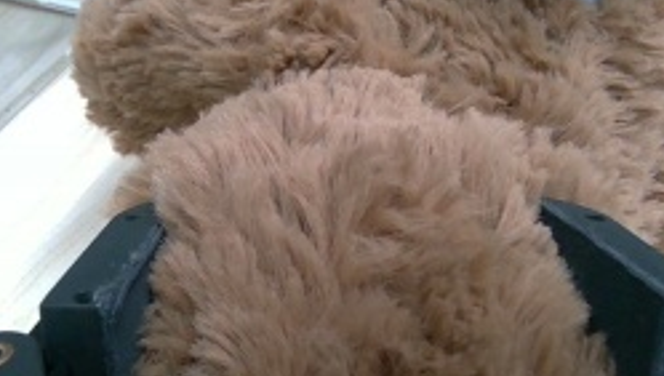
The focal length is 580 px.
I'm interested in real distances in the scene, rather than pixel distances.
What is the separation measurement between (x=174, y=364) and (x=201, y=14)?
0.372 feet

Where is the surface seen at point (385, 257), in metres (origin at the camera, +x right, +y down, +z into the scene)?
(0.008, 0.010, 0.086)

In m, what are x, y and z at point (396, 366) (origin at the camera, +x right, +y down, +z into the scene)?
(0.009, 0.025, 0.080)

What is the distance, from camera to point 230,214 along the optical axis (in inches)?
3.56

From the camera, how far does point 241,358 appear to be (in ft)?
0.258

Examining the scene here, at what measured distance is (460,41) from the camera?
0.149 m

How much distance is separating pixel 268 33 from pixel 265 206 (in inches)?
3.16

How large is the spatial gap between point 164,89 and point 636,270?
13.4 cm

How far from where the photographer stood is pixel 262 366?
79mm

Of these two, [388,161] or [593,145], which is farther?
[593,145]

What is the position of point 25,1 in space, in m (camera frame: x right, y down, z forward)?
(-0.177, -0.108, 0.326)

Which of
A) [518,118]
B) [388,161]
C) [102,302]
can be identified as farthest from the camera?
[518,118]

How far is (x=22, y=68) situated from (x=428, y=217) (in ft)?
0.896

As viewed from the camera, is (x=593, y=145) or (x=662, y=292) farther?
(x=593, y=145)

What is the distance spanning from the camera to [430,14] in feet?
0.512

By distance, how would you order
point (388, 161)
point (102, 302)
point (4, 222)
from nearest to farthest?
1. point (102, 302)
2. point (388, 161)
3. point (4, 222)

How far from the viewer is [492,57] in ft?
0.483

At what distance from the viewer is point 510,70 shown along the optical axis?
146mm

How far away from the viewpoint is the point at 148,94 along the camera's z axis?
17.9 centimetres

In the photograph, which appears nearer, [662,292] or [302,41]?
[662,292]

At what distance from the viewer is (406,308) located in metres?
0.083

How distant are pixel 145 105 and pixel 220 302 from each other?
0.375 ft
